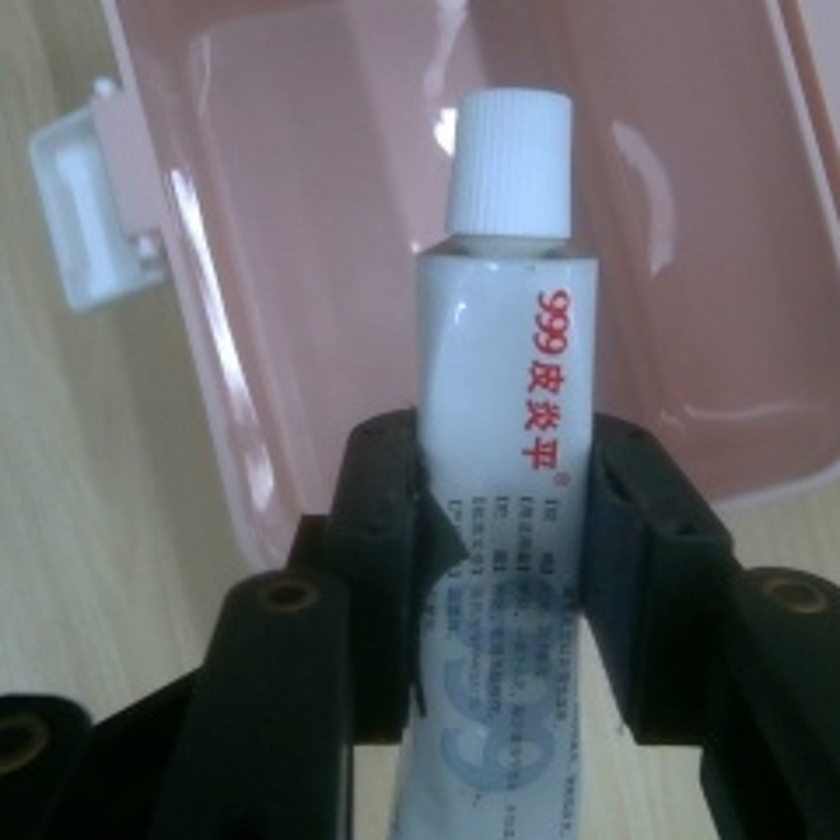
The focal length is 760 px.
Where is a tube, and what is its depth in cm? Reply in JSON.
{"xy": [498, 369], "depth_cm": 8.9}
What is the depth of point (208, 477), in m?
0.29
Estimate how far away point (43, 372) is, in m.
0.29
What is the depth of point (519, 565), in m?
0.09
